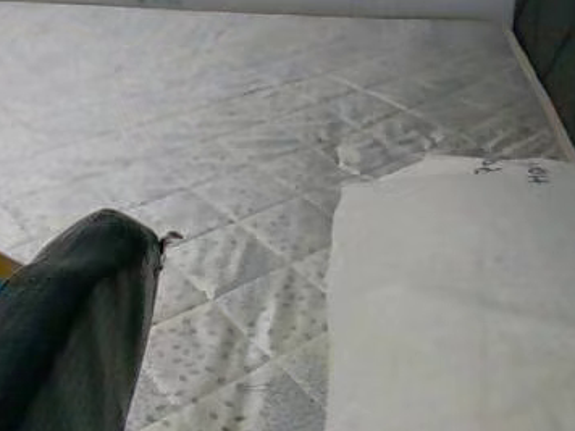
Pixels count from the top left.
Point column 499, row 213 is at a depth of 51.3 cm.
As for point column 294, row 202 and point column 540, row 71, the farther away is point column 540, row 71.
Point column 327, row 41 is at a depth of 122.4 cm.
